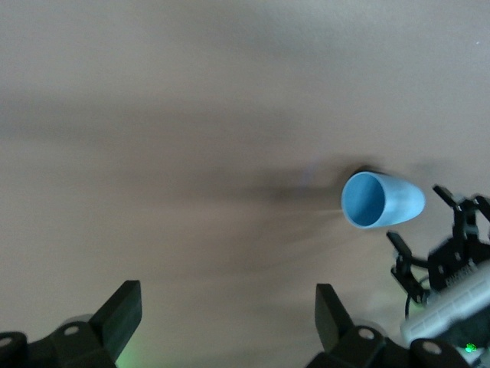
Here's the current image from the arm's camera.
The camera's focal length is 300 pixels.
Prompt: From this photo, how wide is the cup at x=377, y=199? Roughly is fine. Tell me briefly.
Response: Measured across, the cup at x=377, y=199 comes to 3 inches.

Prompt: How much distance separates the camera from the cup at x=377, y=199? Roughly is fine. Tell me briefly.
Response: The cup at x=377, y=199 is at a depth of 17 inches.

